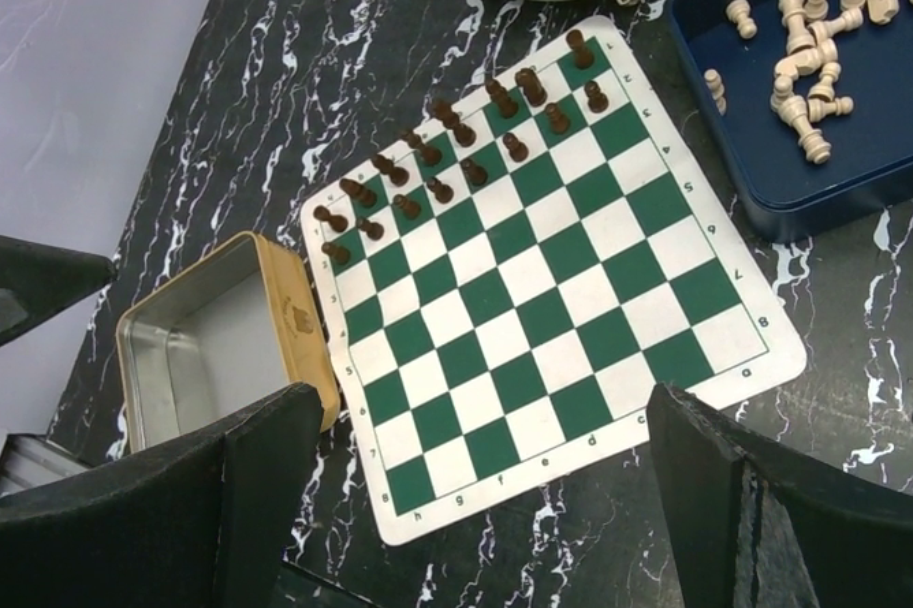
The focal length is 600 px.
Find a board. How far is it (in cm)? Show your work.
Position in the image: (567, 288)
Endpoints: (330, 354), (710, 189)
Size in pixels = √((710 − 330)² + (354 − 189)²) = 414 px
Actual size ≈ 33.5 cm
Distance = focal length × actual size / size in pixels = 600 × 33.5 / 414 = 48.6 cm
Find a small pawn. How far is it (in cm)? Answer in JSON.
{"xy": [793, 109], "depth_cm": 39.3}
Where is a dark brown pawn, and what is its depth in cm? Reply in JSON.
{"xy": [338, 223], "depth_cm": 53.9}
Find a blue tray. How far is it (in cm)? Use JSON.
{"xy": [894, 70], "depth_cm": 38.6}
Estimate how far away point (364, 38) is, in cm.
59.8
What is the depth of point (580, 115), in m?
0.475
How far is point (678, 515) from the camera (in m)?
0.124
